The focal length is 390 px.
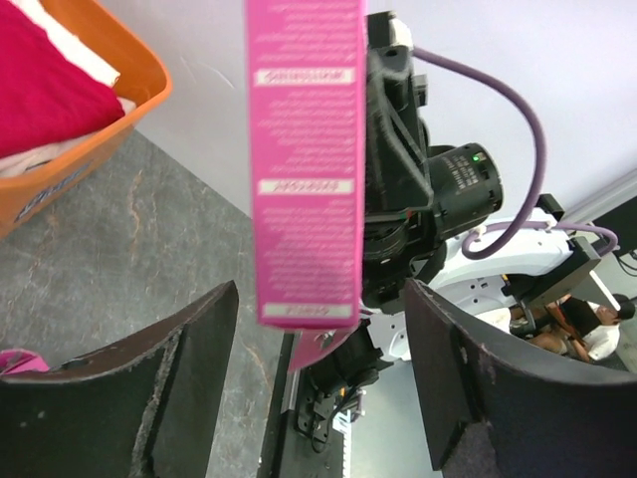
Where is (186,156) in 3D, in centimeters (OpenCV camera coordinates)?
(-26.0, -15.8, 73.4)

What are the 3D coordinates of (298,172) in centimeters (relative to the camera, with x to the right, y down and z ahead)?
(-0.7, -1.9, 11.1)

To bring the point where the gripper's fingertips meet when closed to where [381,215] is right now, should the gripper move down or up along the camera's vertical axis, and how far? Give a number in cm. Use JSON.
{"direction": "up", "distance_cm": 3.1}

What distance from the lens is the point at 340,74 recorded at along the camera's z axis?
10.5cm

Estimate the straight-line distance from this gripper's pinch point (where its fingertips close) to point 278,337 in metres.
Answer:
0.52

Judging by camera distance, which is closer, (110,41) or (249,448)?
(249,448)

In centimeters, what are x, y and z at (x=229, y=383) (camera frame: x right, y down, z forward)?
(-12.8, 19.4, 52.6)

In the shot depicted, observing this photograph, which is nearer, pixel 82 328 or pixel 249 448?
pixel 82 328

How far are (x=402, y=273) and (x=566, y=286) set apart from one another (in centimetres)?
26.0

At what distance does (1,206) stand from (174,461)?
1.085 feet

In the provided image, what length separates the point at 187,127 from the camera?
712 millimetres

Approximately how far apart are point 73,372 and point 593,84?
80.8 centimetres

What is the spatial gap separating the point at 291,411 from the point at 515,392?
555 millimetres

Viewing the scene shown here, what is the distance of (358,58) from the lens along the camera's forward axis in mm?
104

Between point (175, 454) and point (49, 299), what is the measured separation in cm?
43.0

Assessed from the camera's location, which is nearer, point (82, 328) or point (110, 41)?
point (82, 328)

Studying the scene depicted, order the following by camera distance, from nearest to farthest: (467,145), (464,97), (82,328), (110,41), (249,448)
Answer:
(467,145)
(82,328)
(249,448)
(110,41)
(464,97)

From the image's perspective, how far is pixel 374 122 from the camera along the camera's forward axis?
0.458 ft

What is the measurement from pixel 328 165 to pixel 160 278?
497 millimetres

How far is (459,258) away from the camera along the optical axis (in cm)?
36.0

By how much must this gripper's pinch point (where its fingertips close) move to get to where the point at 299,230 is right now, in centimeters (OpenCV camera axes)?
(-0.6, -2.1, -3.4)

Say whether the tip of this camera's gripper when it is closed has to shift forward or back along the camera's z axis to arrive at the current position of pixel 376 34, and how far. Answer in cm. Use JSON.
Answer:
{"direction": "forward", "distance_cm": 9.9}

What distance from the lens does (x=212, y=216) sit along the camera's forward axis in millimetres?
702

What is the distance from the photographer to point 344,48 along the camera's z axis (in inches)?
4.08

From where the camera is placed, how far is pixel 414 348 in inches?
5.13

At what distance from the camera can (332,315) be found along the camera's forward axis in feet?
0.39

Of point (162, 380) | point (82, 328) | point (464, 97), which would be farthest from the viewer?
point (464, 97)
